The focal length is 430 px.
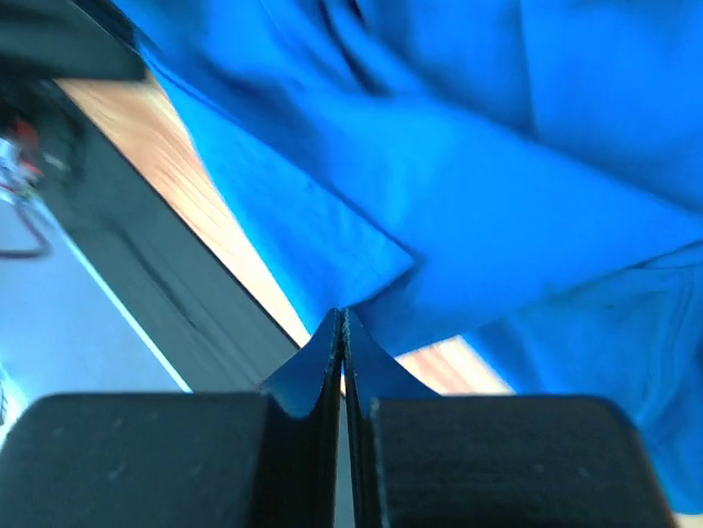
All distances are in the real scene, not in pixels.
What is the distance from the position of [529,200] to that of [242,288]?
19.4 cm

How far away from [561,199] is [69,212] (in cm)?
39.9

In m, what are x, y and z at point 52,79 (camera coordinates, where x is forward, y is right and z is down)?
(0.174, -0.125, -0.077)

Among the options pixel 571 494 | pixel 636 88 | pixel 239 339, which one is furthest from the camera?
pixel 239 339

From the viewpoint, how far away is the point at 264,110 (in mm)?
174

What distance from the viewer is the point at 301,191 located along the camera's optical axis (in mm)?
166

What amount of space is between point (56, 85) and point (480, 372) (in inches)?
15.08

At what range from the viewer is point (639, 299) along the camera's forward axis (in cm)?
14.1

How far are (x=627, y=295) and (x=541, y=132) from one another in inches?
2.43

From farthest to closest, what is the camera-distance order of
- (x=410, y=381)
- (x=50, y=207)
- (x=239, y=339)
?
(x=50, y=207)
(x=239, y=339)
(x=410, y=381)

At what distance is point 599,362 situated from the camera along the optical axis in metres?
0.151

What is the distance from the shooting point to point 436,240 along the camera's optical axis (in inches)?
5.94

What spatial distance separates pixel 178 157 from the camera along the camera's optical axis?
280mm

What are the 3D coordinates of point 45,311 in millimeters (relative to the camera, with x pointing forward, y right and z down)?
(462, -339, 53)

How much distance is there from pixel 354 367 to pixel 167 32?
166mm

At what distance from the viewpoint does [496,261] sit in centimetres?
14.5

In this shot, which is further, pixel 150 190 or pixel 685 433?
pixel 150 190

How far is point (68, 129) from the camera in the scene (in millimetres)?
335

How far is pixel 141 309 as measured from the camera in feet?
1.136

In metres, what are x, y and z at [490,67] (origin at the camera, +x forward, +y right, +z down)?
(0.153, 0.050, -0.071)

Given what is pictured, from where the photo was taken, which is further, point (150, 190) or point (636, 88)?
point (150, 190)

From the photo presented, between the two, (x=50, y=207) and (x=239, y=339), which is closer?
(x=239, y=339)

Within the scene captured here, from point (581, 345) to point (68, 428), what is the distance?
0.161 metres
